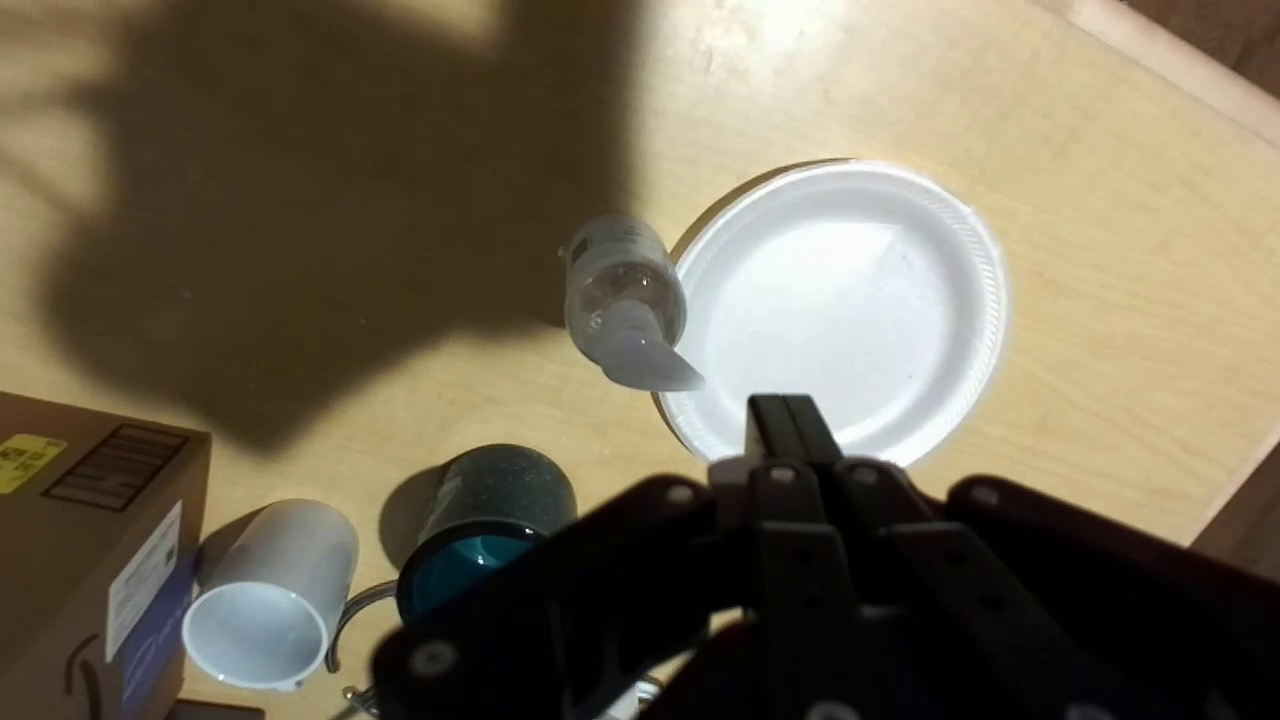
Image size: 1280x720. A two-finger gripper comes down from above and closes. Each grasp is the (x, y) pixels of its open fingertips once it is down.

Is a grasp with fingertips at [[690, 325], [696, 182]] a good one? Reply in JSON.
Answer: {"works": false, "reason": "finger_hits_object"}

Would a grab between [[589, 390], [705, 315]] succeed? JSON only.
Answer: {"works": true}

